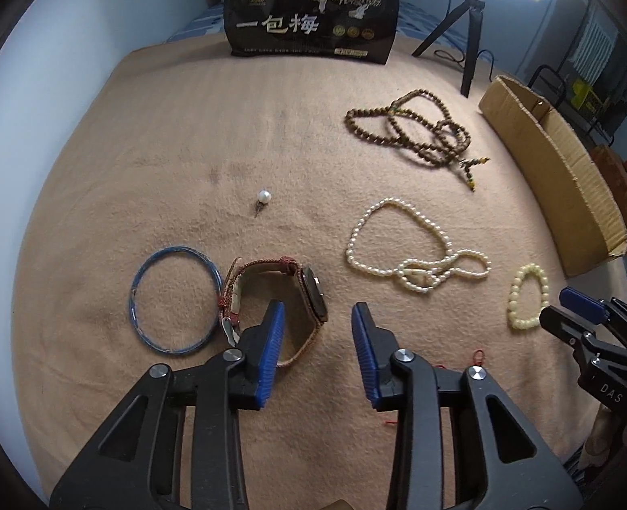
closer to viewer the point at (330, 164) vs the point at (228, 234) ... the point at (228, 234)
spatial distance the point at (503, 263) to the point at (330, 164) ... 16.2cm
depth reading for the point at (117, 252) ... 14.3cm
